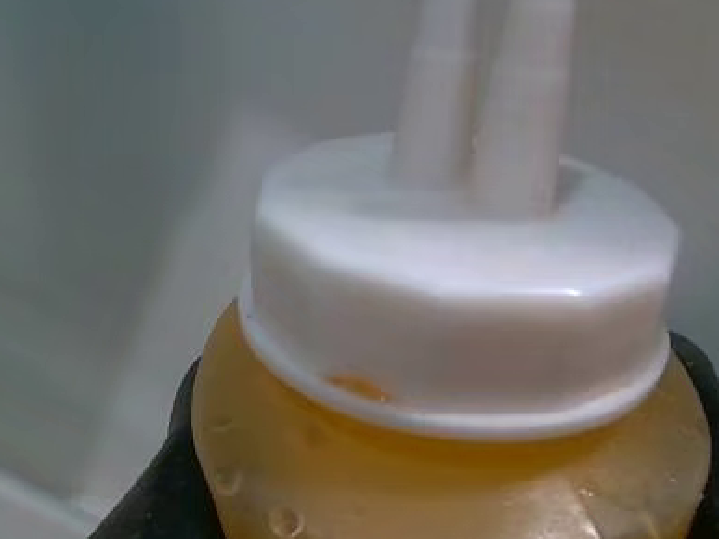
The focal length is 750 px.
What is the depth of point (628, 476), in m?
0.059
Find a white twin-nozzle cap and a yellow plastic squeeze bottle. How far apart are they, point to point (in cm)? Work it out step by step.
White twin-nozzle cap: pixel (457, 287), depth ~ 5.3 cm
Yellow plastic squeeze bottle: pixel (452, 428), depth ~ 5.6 cm
Gap in the image plane ~ 1.0 cm
Depth gap = 5.6 - 5.3 = 0.3 cm
Straight-line distance = sqrt(gap in the image plane**2 + depth gap**2) = sqrt(1.0**2 + 0.3**2) = 1.0 cm
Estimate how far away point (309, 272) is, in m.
0.056
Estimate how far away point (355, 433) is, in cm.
5.8
